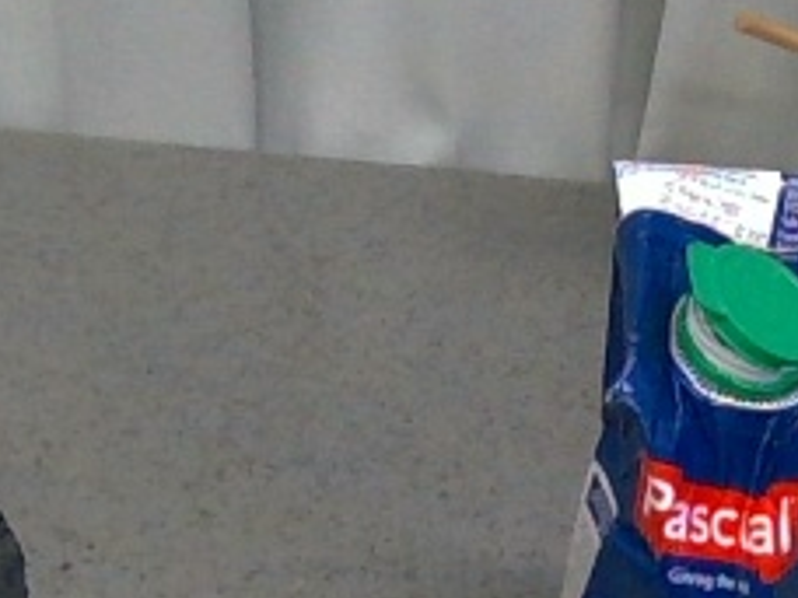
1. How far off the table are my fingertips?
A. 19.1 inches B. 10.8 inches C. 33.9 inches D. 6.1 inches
B
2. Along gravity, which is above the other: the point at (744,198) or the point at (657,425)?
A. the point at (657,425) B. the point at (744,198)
B
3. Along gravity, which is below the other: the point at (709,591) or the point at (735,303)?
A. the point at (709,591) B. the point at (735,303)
A
